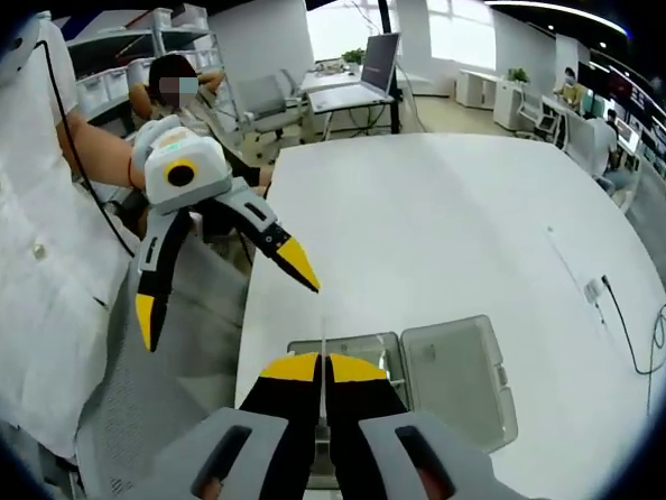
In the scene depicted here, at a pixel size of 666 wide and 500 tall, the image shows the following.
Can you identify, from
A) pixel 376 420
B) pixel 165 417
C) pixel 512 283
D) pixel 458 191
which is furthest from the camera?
pixel 458 191

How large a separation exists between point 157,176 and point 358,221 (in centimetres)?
33.5

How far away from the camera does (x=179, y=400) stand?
191mm

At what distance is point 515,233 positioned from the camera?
35.3cm

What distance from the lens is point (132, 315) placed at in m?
0.190

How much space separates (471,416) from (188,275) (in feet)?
1.250

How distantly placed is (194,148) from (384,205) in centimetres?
36.2

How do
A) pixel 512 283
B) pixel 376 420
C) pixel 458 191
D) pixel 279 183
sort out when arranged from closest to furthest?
pixel 376 420
pixel 512 283
pixel 458 191
pixel 279 183

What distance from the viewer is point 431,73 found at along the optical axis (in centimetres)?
340.0

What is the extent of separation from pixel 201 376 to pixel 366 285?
0.257 m

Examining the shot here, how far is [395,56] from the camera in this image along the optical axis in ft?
1.766

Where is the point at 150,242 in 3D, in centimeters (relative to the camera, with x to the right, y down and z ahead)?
(-16.7, -0.6, 17.1)

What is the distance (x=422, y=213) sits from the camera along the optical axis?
418 mm

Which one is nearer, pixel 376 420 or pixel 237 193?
pixel 376 420

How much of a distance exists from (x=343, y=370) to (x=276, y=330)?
0.229 m

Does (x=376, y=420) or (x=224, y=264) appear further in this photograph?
(x=224, y=264)

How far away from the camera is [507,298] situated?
10.86 inches

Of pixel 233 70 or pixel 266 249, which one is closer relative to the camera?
pixel 266 249

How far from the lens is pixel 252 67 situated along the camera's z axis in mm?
2872

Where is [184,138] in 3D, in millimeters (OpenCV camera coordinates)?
(-118, -90, 147)

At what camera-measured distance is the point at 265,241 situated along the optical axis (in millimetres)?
197

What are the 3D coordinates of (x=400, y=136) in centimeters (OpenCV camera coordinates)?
(22.0, -36.3, 67.6)

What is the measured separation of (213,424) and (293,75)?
4.278m
